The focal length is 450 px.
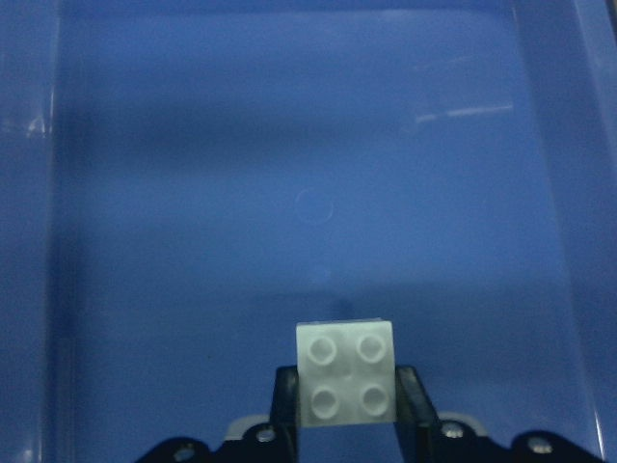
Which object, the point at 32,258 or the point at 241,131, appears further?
the point at 241,131

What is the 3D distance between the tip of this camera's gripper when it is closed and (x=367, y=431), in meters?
0.026

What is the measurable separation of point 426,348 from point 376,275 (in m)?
0.036

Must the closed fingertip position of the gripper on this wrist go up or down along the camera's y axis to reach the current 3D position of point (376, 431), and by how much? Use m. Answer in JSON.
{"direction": "down", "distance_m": 0.020}

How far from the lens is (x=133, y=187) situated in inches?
7.29

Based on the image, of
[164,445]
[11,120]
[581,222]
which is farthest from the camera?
[581,222]

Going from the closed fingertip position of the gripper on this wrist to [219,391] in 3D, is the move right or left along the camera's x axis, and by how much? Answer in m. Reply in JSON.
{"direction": "left", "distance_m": 0.048}

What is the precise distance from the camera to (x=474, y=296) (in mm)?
190

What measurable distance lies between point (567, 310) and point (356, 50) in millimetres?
149

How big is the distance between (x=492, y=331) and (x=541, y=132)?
9.6 cm

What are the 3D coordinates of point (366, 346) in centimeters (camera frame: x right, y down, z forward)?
(1.8, 3.9, 15.0)

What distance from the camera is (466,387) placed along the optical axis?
18.2cm

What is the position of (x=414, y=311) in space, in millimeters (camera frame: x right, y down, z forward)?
(42, 33, 185)

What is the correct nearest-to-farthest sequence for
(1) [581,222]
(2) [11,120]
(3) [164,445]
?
(3) [164,445] < (2) [11,120] < (1) [581,222]

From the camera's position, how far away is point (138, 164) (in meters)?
0.187

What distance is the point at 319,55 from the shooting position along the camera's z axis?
8.11 inches

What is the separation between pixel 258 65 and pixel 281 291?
10.3cm

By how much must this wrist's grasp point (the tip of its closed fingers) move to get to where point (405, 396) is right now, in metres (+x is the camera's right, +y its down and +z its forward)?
(0.017, -0.007, -0.023)

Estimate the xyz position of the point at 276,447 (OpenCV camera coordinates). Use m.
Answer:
(-0.009, 0.052, 0.107)

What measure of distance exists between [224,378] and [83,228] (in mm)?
83

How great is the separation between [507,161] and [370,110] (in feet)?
0.220

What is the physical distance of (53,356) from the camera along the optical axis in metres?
0.169

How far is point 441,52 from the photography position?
212 millimetres

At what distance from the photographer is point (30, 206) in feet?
0.567

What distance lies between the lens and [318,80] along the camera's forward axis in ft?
0.667

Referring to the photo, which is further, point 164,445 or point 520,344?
point 520,344

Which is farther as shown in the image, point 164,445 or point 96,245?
point 96,245
